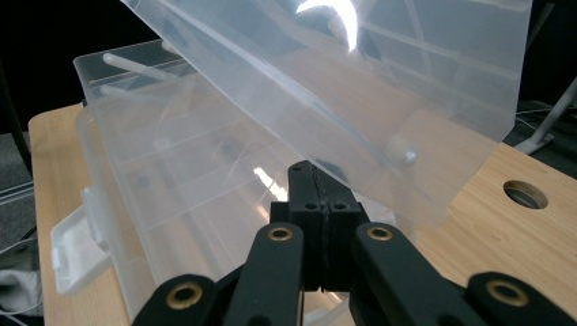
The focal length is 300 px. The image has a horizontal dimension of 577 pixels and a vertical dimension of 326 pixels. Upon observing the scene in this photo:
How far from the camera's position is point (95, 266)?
210 millimetres

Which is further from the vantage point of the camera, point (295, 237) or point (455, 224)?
point (455, 224)

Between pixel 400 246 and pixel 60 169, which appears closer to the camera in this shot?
pixel 400 246

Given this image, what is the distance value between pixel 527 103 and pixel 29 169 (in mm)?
2213

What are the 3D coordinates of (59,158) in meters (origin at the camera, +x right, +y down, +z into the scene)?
(-0.321, -0.008, 0.412)

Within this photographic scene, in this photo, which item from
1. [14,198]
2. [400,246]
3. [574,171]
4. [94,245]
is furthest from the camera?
[574,171]

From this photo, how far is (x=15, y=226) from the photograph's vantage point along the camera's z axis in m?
1.072

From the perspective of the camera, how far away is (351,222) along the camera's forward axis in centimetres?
7.9

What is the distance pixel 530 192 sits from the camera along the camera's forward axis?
38.6 cm

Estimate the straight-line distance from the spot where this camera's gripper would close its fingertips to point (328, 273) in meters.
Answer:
0.038

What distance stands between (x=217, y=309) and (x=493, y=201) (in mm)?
412

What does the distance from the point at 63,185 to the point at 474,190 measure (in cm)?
52.7

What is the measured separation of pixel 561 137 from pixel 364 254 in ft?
6.589

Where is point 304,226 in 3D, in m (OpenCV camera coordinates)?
(0.005, 0.017, 0.080)

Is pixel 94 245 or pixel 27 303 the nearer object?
pixel 94 245

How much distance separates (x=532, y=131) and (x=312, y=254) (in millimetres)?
1946

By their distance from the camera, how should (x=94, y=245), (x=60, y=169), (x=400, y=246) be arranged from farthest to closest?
1. (x=60, y=169)
2. (x=94, y=245)
3. (x=400, y=246)

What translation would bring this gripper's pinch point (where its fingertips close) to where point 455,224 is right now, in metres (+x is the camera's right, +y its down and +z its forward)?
(0.185, 0.062, 0.227)

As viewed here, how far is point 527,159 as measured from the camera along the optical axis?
42.4 centimetres

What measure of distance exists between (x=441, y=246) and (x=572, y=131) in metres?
1.839

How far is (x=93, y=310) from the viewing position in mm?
263

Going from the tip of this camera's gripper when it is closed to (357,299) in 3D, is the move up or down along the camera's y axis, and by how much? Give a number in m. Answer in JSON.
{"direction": "down", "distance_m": 0.025}

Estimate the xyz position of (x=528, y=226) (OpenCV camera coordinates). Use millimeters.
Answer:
(279, 72, 339)

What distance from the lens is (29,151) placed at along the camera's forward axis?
1.397 ft

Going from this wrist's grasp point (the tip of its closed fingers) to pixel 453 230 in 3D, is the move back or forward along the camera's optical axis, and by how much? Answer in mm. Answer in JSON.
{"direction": "forward", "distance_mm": 221}

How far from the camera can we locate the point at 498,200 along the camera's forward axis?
1.202 ft

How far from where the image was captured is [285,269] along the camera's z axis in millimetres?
59
